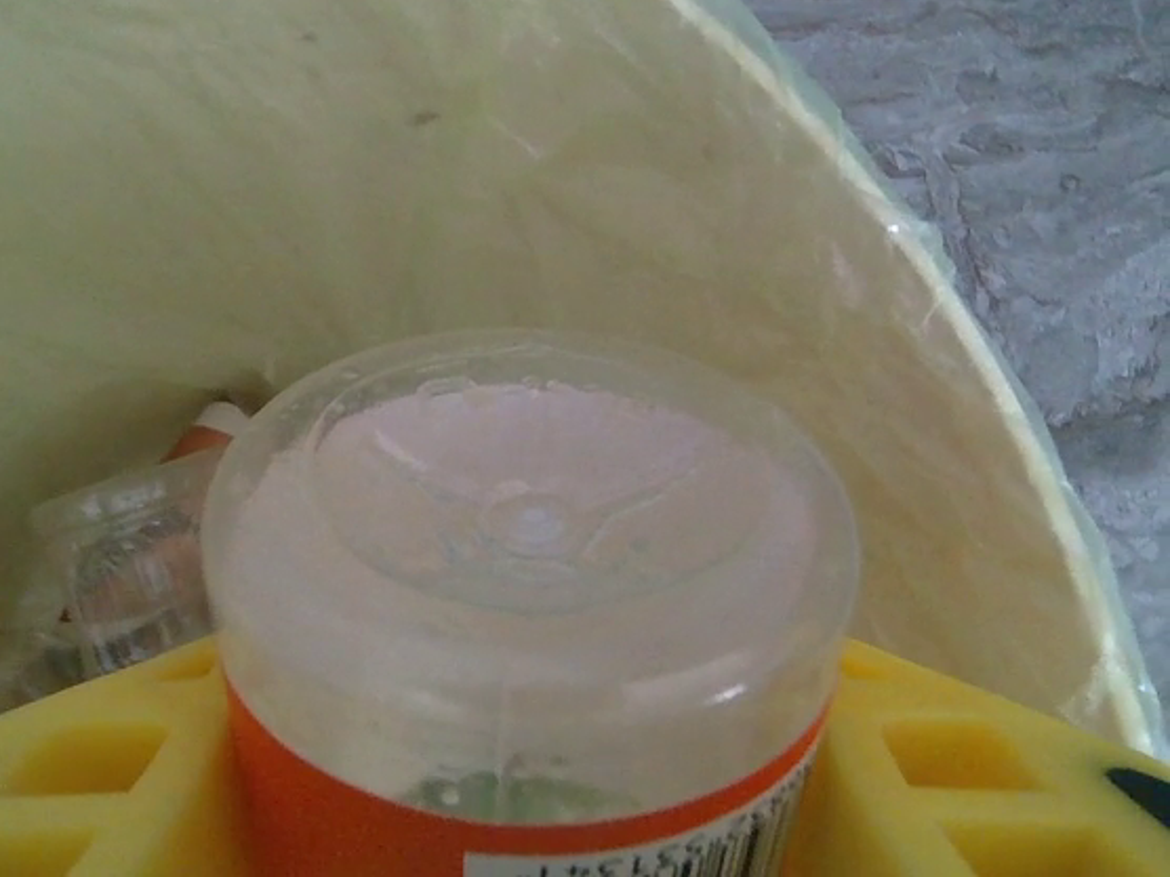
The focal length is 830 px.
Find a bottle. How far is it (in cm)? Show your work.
Location: (531, 577)
Endpoints: (213, 604), (851, 604)
Size in the image = 851 - 213 = 638 px
Physical size ≈ 5.1 cm
Depth = focal length * physical size / size in the image = 830 * 5.1 / 638 = 6.6 cm
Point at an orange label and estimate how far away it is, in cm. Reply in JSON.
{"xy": [316, 825], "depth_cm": 6.0}
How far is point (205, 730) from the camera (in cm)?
7.1
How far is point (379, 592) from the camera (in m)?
0.06
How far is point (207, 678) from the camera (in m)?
0.08
